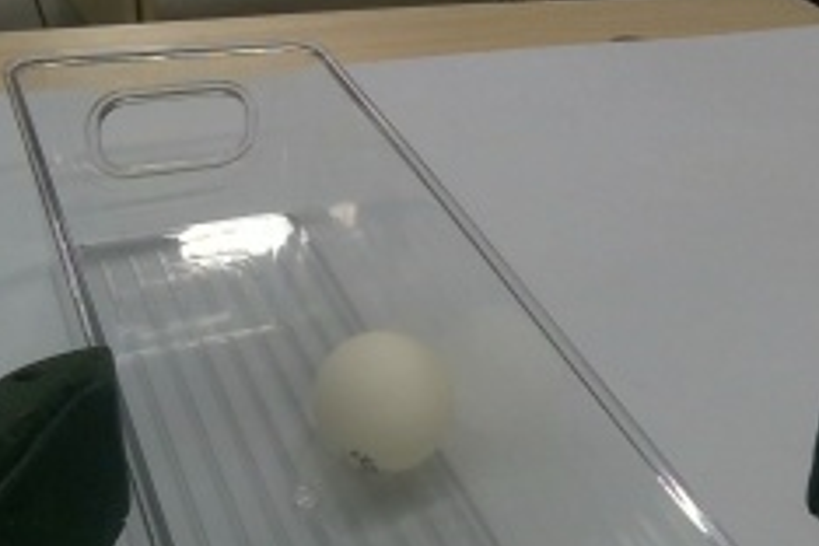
Is the white ball seen at (383, 397) more than 6 centimetres wide, edge to edge? Format: JSON
=> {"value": false}
